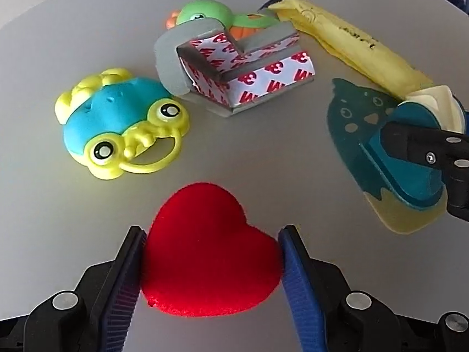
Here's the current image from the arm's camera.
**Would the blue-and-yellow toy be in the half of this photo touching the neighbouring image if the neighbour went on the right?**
no

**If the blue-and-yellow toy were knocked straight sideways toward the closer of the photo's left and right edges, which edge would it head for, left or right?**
left

